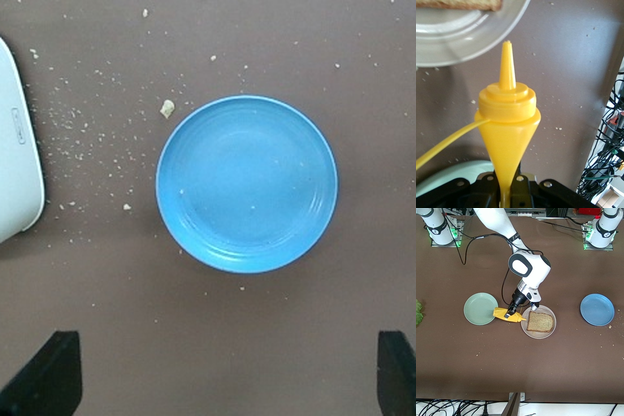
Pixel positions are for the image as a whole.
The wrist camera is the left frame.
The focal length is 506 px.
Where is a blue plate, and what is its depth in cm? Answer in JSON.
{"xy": [246, 182], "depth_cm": 56.9}
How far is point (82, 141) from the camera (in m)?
0.56
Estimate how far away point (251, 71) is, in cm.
55.8
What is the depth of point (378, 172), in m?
0.58
